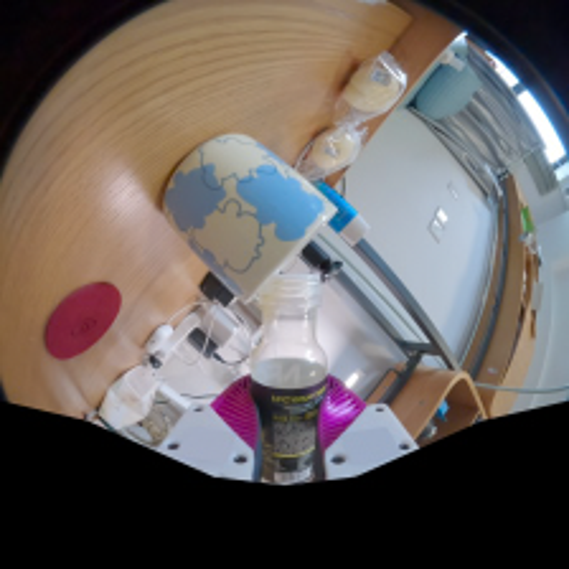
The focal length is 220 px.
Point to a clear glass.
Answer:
(290, 341)

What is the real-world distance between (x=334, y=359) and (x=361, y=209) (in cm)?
48.1

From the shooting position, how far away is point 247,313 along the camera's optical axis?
1.371 ft

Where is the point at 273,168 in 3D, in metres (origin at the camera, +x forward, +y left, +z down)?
(0.103, 0.007, -0.058)

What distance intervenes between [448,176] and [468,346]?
0.88m

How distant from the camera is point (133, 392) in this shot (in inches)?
10.73

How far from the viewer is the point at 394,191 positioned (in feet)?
2.37

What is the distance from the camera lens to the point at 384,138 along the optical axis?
2.524ft

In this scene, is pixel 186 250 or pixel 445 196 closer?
pixel 186 250

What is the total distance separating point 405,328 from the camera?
631 mm

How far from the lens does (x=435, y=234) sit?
743 mm

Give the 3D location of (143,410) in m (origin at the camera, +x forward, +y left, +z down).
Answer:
(0.287, 0.259, 0.231)

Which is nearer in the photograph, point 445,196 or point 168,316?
point 168,316

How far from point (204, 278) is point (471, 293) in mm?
1091

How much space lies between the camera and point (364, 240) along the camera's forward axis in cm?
40.2

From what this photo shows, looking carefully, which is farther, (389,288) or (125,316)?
(389,288)

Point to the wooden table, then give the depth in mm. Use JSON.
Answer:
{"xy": [115, 191], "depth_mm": 75}

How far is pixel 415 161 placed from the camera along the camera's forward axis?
790 mm

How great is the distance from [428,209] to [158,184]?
3.180ft
